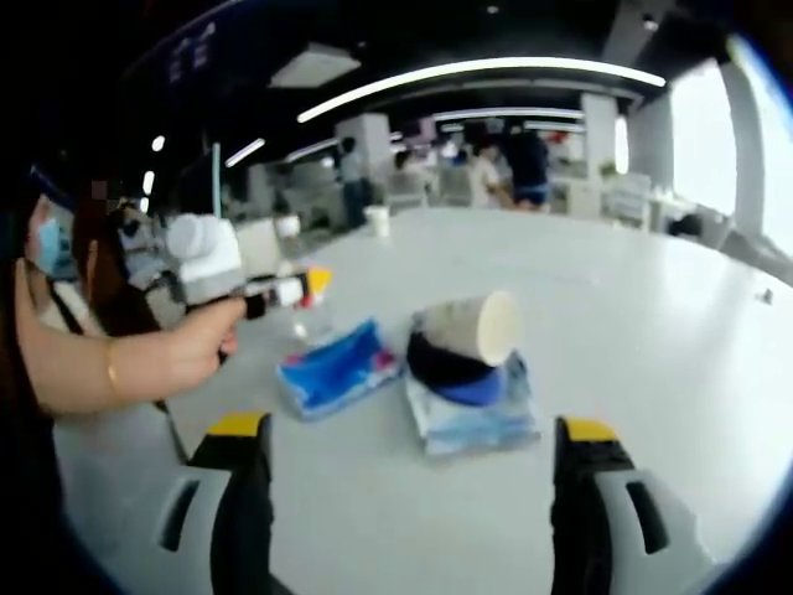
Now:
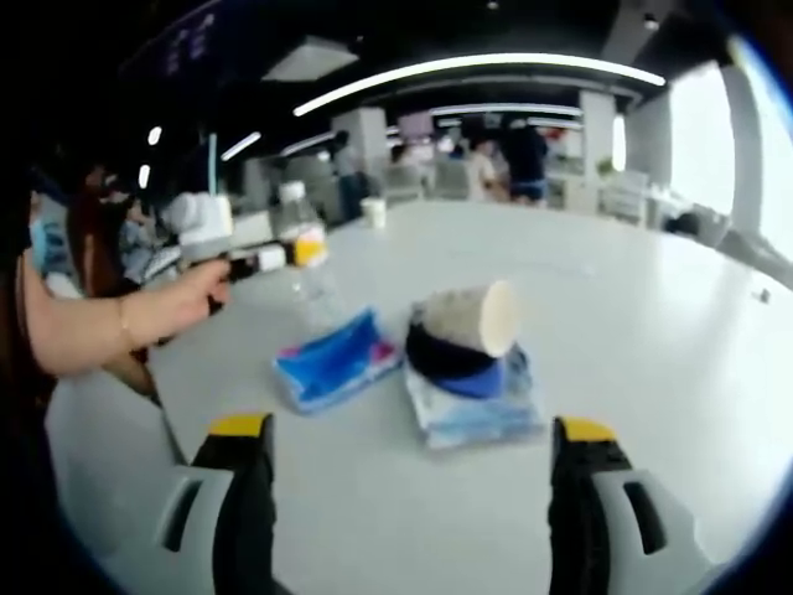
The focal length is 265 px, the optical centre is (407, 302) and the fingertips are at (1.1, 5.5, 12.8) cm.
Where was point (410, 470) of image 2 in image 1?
[409, 476]
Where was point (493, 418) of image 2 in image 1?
[491, 425]
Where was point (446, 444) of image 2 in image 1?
[444, 451]
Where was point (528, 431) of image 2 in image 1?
[525, 438]
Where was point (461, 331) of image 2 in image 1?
[460, 341]
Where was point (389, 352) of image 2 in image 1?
[390, 361]
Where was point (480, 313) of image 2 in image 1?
[478, 324]
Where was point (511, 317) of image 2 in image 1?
[509, 327]
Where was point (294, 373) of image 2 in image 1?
[298, 381]
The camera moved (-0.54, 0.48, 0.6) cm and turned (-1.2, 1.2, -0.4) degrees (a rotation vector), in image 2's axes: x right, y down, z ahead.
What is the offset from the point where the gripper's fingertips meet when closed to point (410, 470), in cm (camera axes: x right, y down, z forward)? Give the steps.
Match in image 1: (409, 476)
Lens distortion: too large to triangulate
Estimated depth ≈ 18.0 cm
Right of the camera ≈ 0.3 cm
Down from the camera ≈ 13.3 cm
Offset = (right, down, depth) - fingertips = (0.3, 13.3, 18.0) - (1.1, 5.5, 12.8) = (-0.8, 7.8, 5.2) cm
Is that point where the fingertips would close? no
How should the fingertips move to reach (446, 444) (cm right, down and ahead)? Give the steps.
Match in image 1: (444, 451)
Lens distortion: too large to triangulate
Estimated depth ≈ 17.7 cm
Right of the camera ≈ 3.0 cm
Down from the camera ≈ 10.6 cm
Offset = (right, down, depth) - fingertips = (3.0, 10.6, 17.7) - (1.1, 5.5, 12.8) = (1.9, 5.1, 4.9) cm
Is that point where the fingertips would close? no
